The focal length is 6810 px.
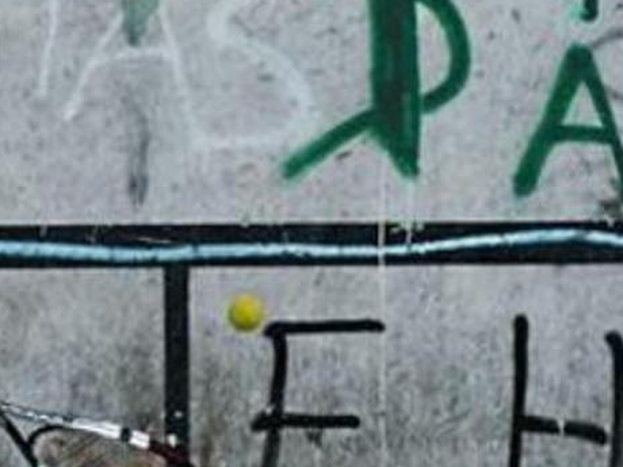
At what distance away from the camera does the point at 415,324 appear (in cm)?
1701

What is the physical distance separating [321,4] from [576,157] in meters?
0.74

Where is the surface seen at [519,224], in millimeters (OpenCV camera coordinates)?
(519, -24, 17011)

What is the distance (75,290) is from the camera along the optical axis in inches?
670

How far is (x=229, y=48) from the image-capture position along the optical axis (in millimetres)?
16984

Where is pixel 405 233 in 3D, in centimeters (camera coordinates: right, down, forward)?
(23, 0, 1699)

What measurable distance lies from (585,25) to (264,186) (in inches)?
35.2

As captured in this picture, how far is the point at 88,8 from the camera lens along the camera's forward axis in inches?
668

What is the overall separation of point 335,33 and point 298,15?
4.0 inches

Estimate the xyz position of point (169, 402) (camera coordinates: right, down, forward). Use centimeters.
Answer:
(-35, 42, 1706)

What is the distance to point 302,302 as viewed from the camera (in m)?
17.0

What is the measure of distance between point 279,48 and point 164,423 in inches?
38.8

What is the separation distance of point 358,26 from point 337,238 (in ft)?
1.75

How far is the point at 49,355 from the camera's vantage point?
17.0 meters

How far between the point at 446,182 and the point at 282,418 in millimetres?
721

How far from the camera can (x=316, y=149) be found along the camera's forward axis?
1699cm

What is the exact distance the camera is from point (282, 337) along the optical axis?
670 inches

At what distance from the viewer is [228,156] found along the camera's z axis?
1700 centimetres
